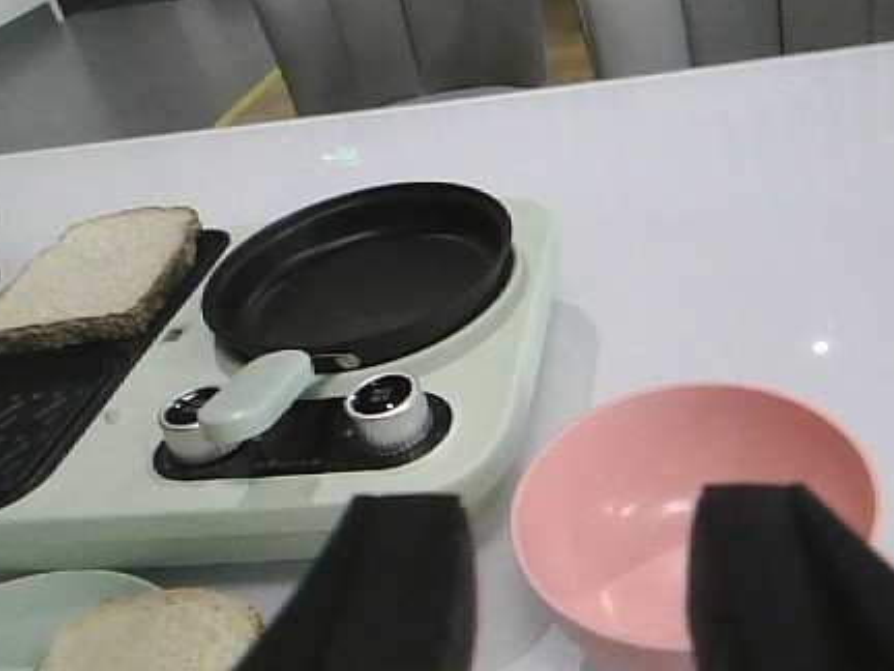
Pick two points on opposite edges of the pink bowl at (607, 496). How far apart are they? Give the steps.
Real size ≈ 12.8 cm
Edge pixels: (543, 598), (820, 416)
Size in the image = √((820 − 543)² + (598 − 416)²) = 331 px
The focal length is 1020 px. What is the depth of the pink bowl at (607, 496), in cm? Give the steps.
Depth = focal length × real size ÷ size in the image = 1020 × 12.8 ÷ 331 = 39.4 cm
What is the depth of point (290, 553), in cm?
42.6
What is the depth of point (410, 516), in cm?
10.4
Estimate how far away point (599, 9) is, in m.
1.243
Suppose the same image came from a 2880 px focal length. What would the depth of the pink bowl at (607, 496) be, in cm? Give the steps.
Depth = focal length × real size ÷ size in the image = 2880 × 12.8 ÷ 331 = 111.4 cm
